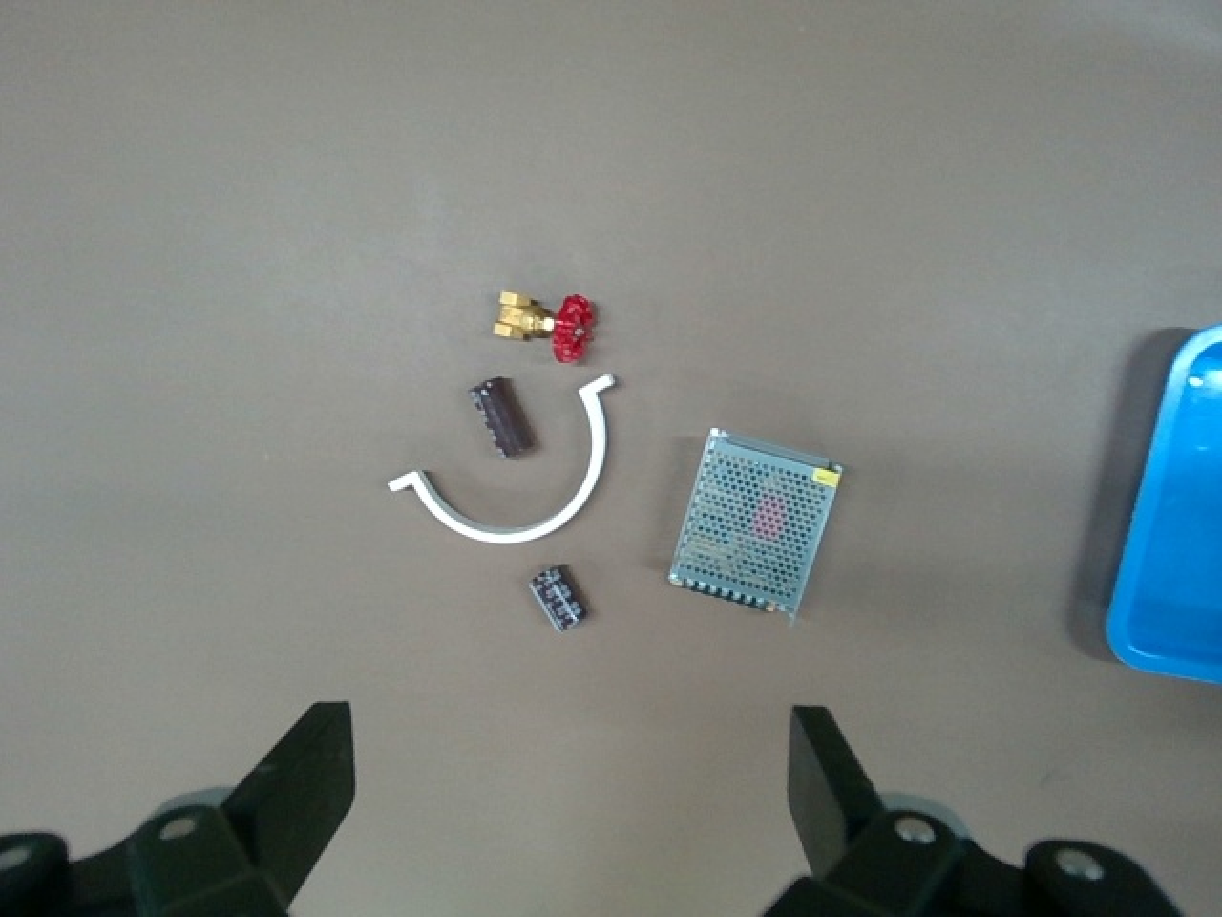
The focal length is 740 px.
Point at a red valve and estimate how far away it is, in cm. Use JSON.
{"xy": [575, 319], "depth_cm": 54.8}
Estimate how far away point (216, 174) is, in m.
0.590
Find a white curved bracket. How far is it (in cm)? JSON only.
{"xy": [417, 478], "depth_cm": 59.1}
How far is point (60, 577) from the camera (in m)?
0.648
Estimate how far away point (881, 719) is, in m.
0.613
